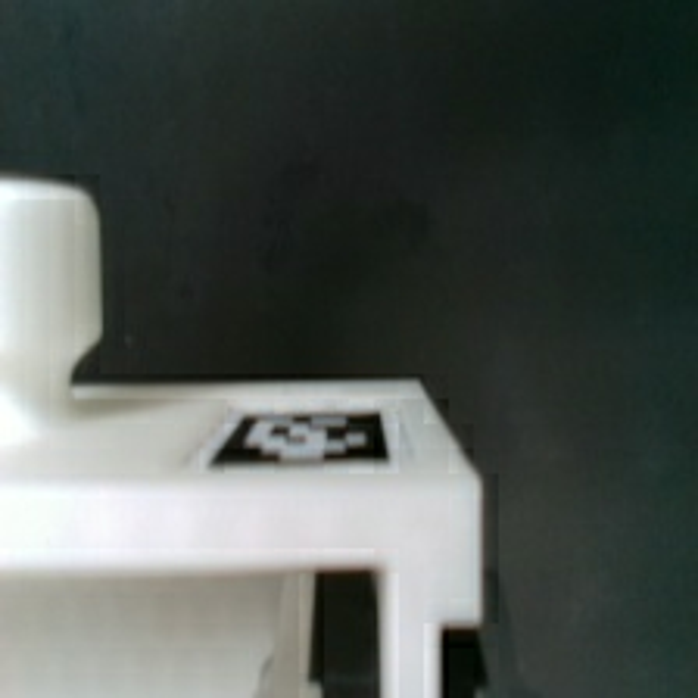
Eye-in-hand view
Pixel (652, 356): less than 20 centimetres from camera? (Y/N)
Y

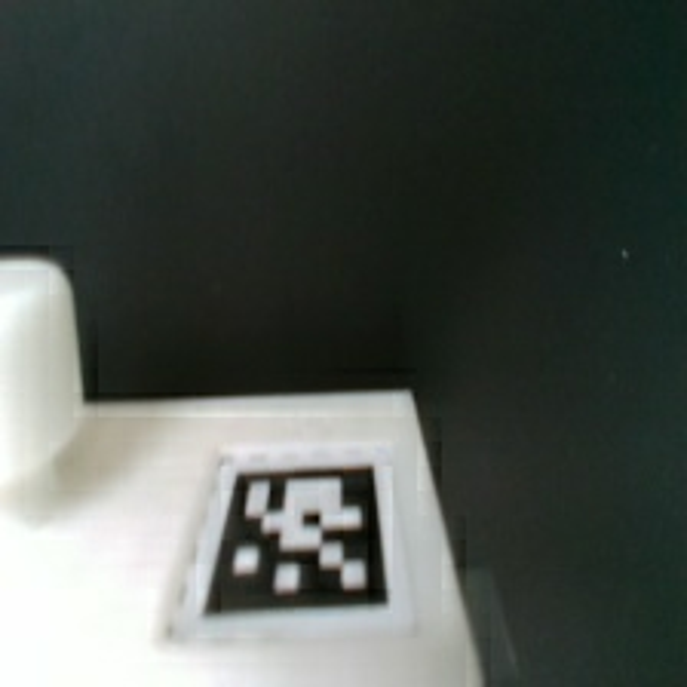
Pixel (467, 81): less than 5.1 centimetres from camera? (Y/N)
N

